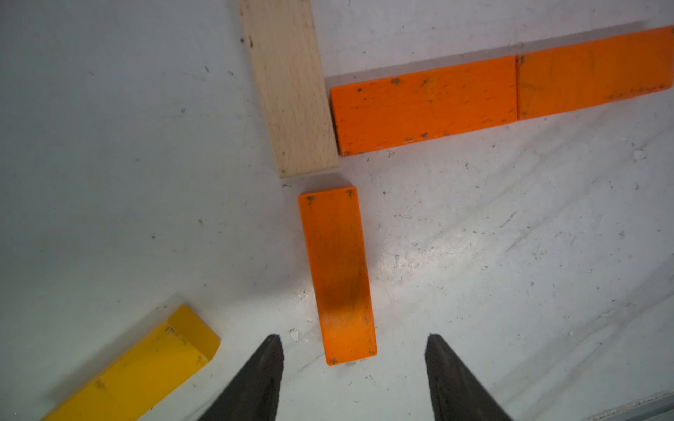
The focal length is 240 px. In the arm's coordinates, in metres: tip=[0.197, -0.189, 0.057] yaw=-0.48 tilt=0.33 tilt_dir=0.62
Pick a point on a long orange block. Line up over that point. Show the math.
Long orange block: at (429, 104)
Spot straight below the gripper: (340, 304)
Offset right in the image ≈ 0.042 m
Offset up in the image ≈ 0.093 m
Image right, in the arm's axes = (cos(yaw), sin(yaw)) = (cos(-0.48), sin(-0.48)) = (0.887, -0.462)
Image up, in the arm's axes = (-sin(yaw), cos(yaw)) = (0.462, 0.887)
Move = offset right · image right + offset up · image up = 0.042 · (0.887, -0.462) + 0.093 · (0.462, 0.887) = (0.080, 0.063) m
Target = tip + move = (0.197, -0.189) + (0.080, 0.063) = (0.277, -0.126) m
Distance to move = √(0.080² + 0.063²) = 0.102 m
Already lined up (within 0.02 m)? 0.102 ≥ 0.02, so no
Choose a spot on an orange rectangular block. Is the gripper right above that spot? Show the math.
Orange rectangular block: at (328, 208)
Spot straight below the gripper: (340, 304)
Offset right in the image ≈ -0.005 m
Offset up in the image ≈ 0.048 m
Image right, in the arm's axes = (cos(yaw), sin(yaw)) = (cos(-0.48), sin(-0.48)) = (0.887, -0.462)
Image up, in the arm's axes = (-sin(yaw), cos(yaw)) = (0.462, 0.887)
Move = offset right · image right + offset up · image up = -0.005 · (0.887, -0.462) + 0.048 · (0.462, 0.887) = (0.018, 0.045) m
Target = tip + move = (0.197, -0.189) + (0.018, 0.045) = (0.215, -0.144) m
Distance to move = √(0.018² + 0.045²) = 0.048 m
Lined up (within 0.02 m)? 0.048 ≥ 0.02, so no
